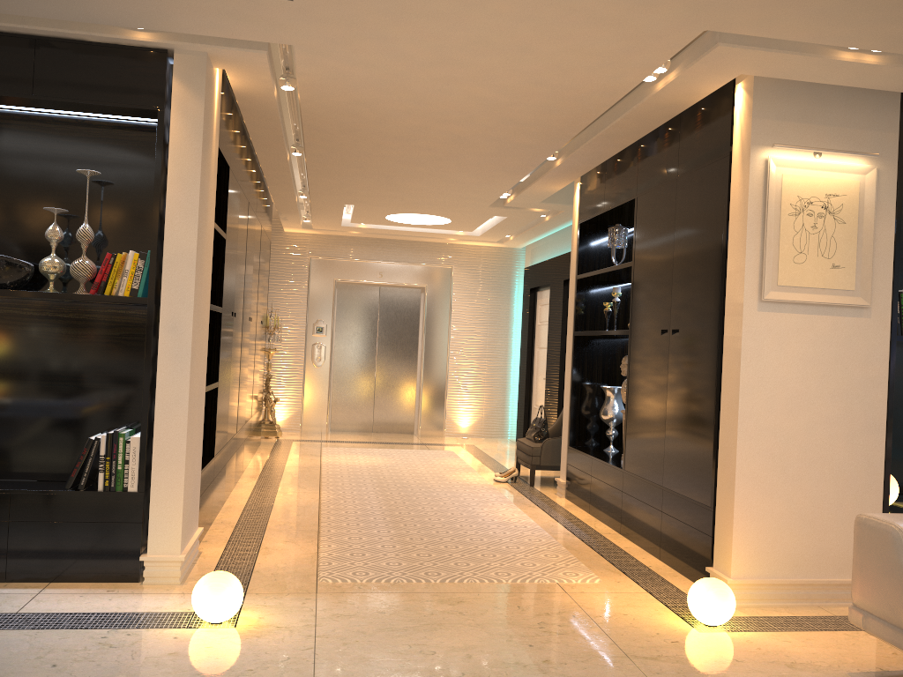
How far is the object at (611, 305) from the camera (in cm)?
620.9
